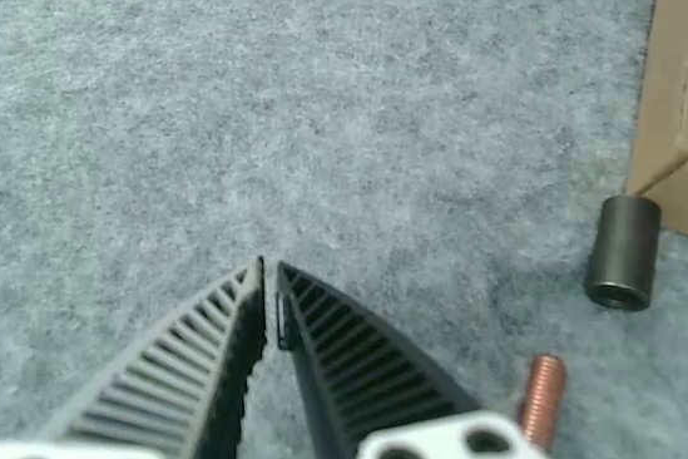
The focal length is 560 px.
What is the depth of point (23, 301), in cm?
18.5
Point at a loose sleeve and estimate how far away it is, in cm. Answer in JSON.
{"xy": [624, 251], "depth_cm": 17.7}
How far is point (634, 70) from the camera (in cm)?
22.3
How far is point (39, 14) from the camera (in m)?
0.237
